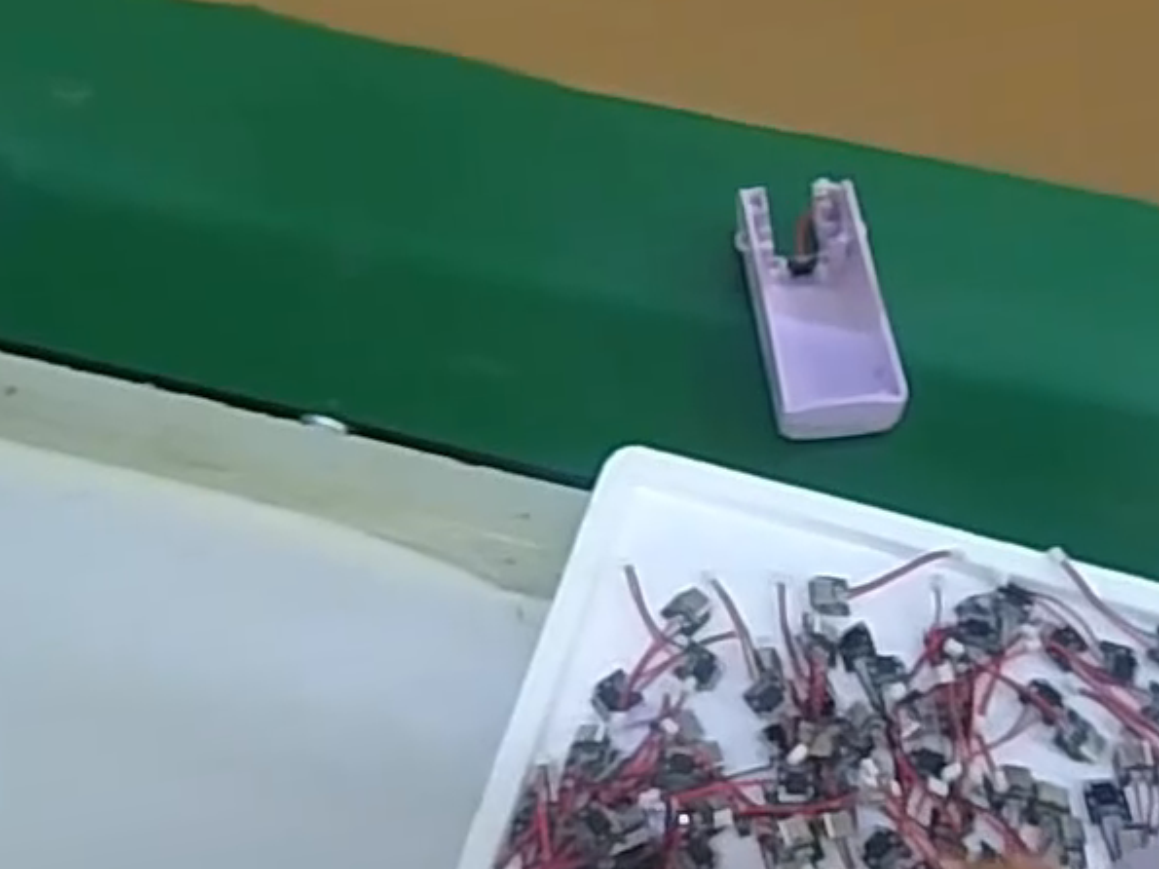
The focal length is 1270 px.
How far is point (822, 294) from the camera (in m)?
0.46
